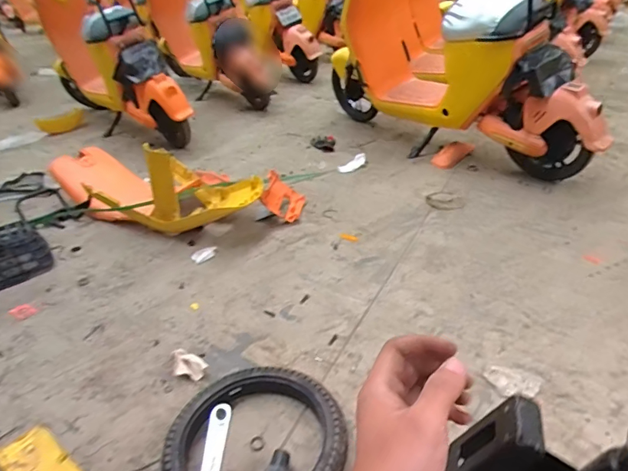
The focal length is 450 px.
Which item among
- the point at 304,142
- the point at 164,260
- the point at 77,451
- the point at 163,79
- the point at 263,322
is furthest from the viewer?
the point at 304,142

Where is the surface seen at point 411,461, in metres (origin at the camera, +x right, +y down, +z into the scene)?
(0.057, 0.132, 0.261)

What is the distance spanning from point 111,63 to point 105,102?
0.54 m

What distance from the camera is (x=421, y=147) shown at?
214.9cm

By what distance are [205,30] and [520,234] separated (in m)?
2.03

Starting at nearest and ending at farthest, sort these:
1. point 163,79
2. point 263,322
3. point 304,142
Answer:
point 263,322 < point 163,79 < point 304,142

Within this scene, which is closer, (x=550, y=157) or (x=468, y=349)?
(x=468, y=349)

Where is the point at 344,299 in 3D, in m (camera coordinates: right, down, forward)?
(0.092, 0.189, 1.320)

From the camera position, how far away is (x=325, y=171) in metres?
2.10

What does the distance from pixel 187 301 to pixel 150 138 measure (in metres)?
1.33

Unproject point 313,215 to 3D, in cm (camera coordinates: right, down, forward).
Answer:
(-0.1, -8.0, 174.8)

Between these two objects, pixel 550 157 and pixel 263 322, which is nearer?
pixel 263 322

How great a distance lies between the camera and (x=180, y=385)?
1.08 meters

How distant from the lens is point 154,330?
1227 millimetres

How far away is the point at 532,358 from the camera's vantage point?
109.9 cm

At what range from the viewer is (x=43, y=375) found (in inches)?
43.20

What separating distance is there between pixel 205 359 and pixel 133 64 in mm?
1632

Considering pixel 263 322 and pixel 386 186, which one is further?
pixel 386 186

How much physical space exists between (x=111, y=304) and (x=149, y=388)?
14.04 inches

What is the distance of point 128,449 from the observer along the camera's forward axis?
95.4 cm

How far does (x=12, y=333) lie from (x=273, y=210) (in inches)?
35.09

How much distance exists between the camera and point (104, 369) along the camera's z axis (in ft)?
3.73

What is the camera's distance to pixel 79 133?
233.3 cm
